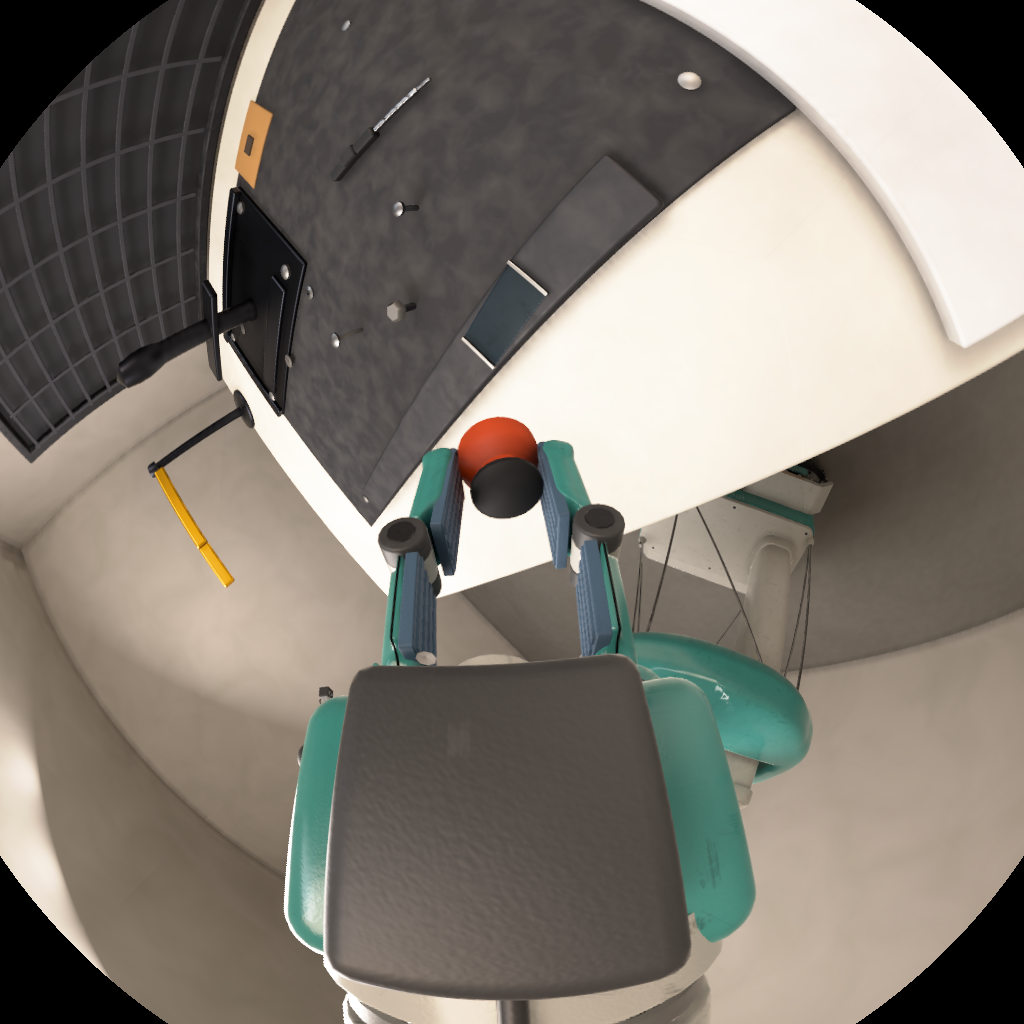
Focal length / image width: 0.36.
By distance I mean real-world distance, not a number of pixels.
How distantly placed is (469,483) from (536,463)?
1.05 inches

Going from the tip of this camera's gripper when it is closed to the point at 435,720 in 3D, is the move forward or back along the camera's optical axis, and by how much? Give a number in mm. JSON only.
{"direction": "back", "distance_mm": 105}

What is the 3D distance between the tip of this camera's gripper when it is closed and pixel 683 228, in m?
0.33

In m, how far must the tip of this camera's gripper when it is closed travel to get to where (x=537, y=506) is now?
0.48

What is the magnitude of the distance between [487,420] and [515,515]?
37 mm

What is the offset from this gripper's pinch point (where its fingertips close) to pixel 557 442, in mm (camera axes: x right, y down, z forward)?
(21, -19, 0)

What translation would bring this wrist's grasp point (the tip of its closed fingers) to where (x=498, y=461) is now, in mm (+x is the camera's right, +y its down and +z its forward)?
(0, -9, -15)

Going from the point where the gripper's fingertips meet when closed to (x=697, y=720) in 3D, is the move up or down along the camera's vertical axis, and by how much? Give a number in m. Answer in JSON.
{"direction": "down", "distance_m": 0.040}

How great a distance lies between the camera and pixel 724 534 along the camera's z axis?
0.98 m

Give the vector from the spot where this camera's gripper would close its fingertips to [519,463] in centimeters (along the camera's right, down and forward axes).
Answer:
(0.7, -0.9, -1.4)

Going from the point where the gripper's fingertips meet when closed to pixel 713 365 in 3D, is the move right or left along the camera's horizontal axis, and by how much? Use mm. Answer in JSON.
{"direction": "right", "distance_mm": 213}

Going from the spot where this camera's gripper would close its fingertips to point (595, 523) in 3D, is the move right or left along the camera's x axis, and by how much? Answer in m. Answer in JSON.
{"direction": "right", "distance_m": 0.027}

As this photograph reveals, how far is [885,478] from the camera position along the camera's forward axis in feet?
2.37

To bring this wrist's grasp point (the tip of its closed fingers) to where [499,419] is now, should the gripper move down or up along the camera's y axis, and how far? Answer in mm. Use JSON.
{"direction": "up", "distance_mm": 27}

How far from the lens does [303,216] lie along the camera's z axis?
468 mm

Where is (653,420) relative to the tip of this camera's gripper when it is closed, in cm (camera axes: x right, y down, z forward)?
(17.1, -10.0, 27.1)

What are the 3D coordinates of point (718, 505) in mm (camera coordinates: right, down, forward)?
(584, -18, 941)

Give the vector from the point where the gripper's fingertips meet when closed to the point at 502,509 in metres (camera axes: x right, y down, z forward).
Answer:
(0.001, 0.006, -0.006)

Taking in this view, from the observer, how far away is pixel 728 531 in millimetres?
965
